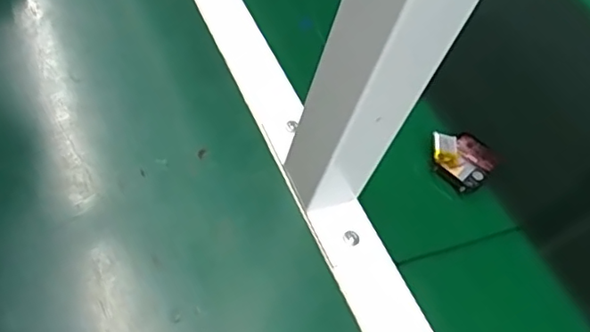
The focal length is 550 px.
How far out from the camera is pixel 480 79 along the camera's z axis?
0.733m

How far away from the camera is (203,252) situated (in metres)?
0.356

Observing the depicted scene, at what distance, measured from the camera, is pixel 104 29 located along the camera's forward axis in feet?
1.474

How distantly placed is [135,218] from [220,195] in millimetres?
60

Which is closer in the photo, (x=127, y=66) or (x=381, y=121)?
(x=381, y=121)

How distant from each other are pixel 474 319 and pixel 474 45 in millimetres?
431

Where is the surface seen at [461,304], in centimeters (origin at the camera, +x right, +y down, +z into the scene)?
(9.9, 8.6, 38.5)

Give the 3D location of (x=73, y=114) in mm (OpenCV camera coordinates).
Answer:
(-167, -39, 393)

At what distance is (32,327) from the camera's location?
0.311 m

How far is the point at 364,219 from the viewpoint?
398 mm

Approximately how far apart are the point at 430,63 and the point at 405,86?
0.016m

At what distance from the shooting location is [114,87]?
41.6 cm

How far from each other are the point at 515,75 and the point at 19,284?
0.601 meters

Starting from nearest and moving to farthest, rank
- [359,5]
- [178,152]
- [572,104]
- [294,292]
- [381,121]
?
1. [359,5]
2. [381,121]
3. [294,292]
4. [178,152]
5. [572,104]

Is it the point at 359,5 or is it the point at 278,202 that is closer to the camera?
the point at 359,5

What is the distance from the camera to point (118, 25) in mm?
453

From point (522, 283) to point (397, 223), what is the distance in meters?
0.082

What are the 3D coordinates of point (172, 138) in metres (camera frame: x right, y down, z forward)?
(-0.091, -0.020, 0.399)

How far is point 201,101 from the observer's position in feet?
1.371

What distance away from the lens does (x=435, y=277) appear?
392 mm

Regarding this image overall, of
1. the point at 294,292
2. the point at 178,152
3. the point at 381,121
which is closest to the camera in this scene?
the point at 381,121

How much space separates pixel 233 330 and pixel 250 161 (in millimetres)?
118

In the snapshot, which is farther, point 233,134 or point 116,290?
point 233,134
